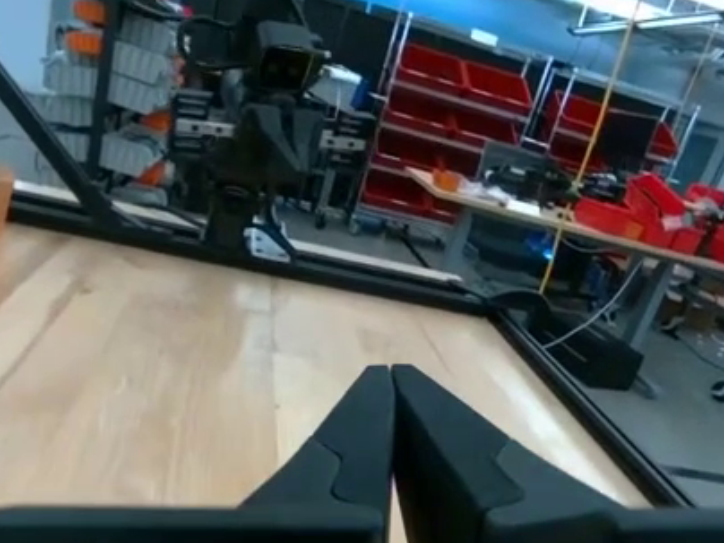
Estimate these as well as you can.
**Question:** Distance from camera: which is greater, the spot at 379,70 or the spot at 83,495?
**Answer:** The spot at 379,70.

**Question:** Along the viewing direction, how far away is the spot at 452,181?
**Answer:** 273.7 cm.

**Question:** Which of these is closer to the viewer: the spot at 629,224 or the spot at 344,350?
**Answer:** The spot at 344,350.

